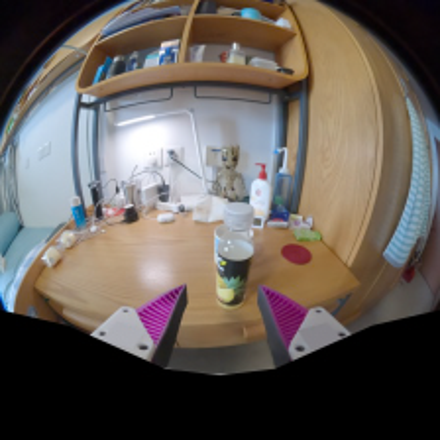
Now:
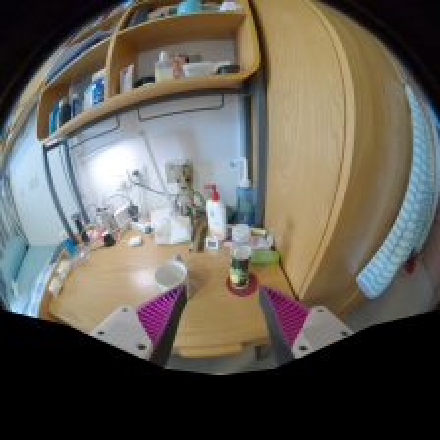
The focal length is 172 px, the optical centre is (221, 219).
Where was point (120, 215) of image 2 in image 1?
[148, 191]
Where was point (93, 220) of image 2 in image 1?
[109, 199]
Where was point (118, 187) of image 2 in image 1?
[148, 165]
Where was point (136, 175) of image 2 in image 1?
[171, 155]
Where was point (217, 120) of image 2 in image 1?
[257, 116]
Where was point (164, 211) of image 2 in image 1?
[193, 196]
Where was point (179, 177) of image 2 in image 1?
[227, 156]
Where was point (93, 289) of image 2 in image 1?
[110, 263]
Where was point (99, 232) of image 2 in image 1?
[116, 210]
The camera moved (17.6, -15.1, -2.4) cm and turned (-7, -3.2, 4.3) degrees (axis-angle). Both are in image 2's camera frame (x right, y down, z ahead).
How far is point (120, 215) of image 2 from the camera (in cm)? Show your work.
Match in image 1: (148, 191)
Lens distortion: too large to triangulate
Depth by eye ~ 65.5 cm
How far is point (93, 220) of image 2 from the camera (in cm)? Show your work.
Match in image 1: (109, 199)
Lens distortion: too large to triangulate
Depth by eye ~ 76.0 cm
